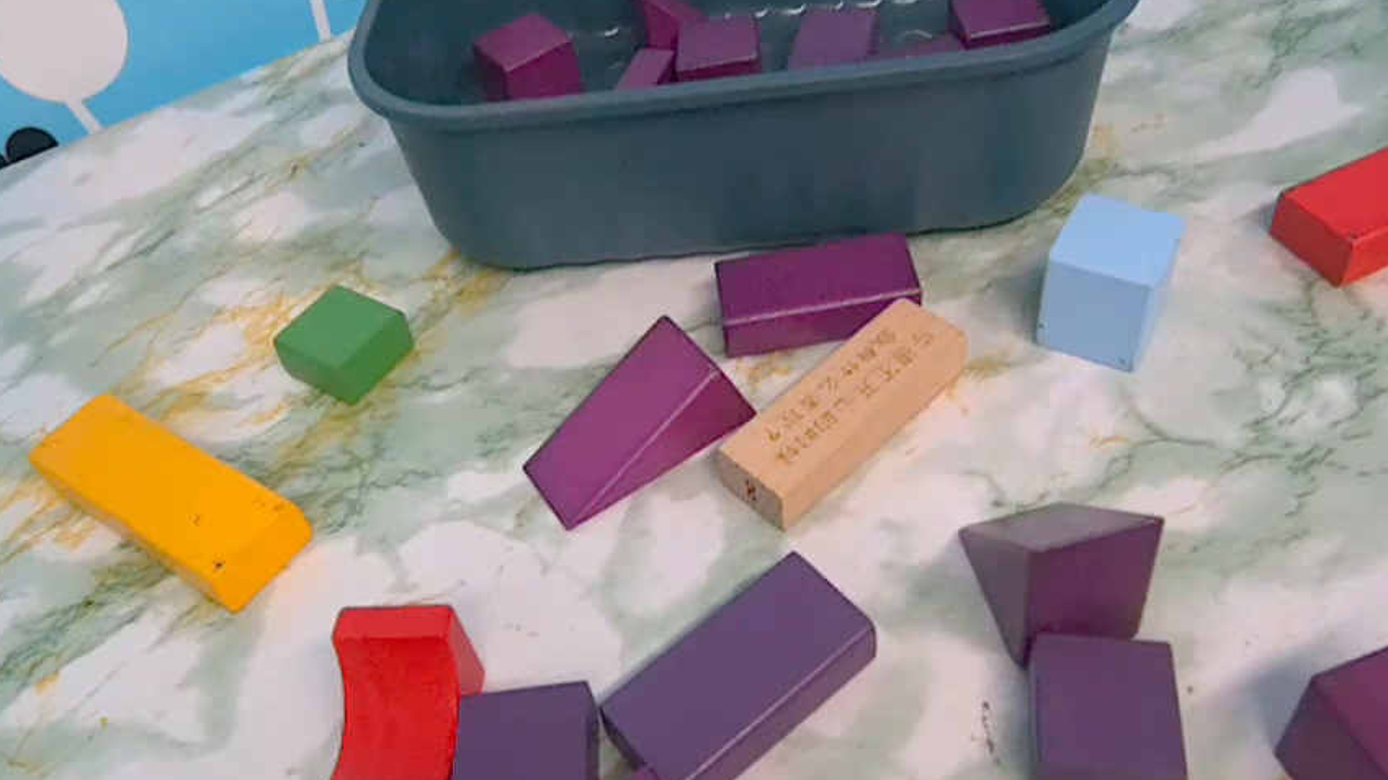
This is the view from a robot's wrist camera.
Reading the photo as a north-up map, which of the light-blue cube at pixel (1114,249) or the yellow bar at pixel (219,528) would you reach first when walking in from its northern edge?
The light-blue cube.

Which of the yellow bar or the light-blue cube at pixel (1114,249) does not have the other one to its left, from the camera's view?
The yellow bar.

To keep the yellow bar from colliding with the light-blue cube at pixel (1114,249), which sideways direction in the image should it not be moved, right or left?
Right.

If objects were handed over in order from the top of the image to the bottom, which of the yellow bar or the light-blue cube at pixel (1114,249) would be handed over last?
The yellow bar.

